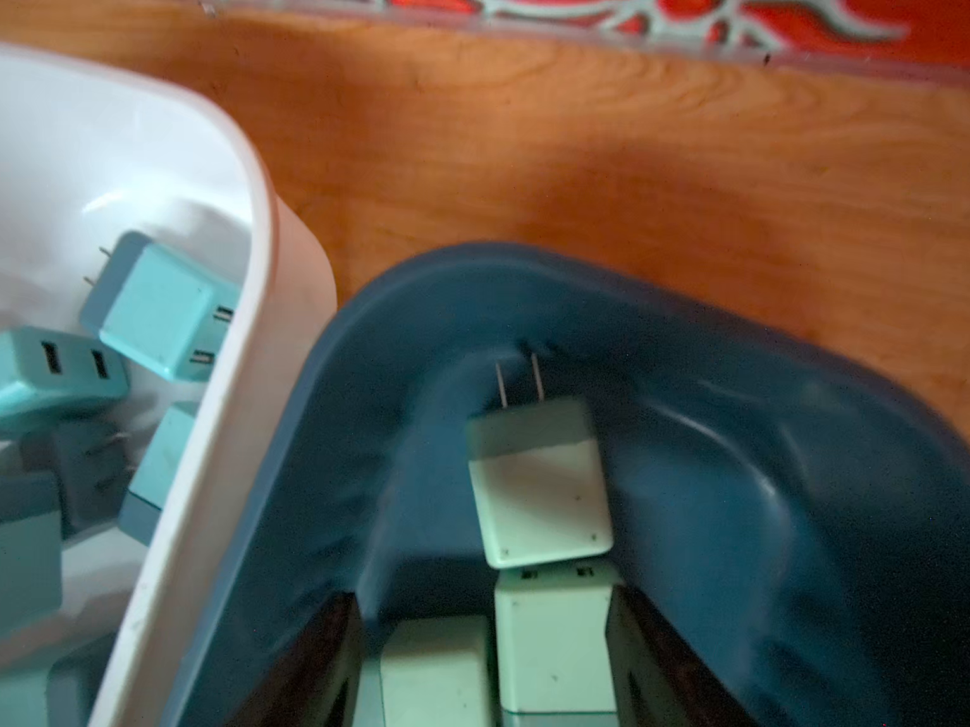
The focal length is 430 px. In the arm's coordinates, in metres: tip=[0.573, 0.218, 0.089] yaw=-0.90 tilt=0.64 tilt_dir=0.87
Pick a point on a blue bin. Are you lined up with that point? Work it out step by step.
Blue bin: at (819, 538)
Spot straight below the gripper: (502, 566)
Offset right in the image: about 0.095 m
Offset up in the image: about 0.009 m
Image right, in the arm's axes = (cos(yaw), sin(yaw)) = (cos(-0.90), sin(-0.90)) = (0.622, -0.783)
Image up, in the arm's axes = (-sin(yaw), cos(yaw)) = (0.783, 0.622)
Move = offset right * image right + offset up * image up = 0.095 * (0.622, -0.783) + 0.009 * (0.783, 0.622) = (0.066, -0.069) m
New position = tip + move = (0.573, 0.218) + (0.066, -0.069) = (0.639, 0.149) m
Distance to move = sqrt(0.066^2 + (-0.069)^2) = 0.095 m
Lined up (within 0.02 m)? 0.095 >= 0.02, so no
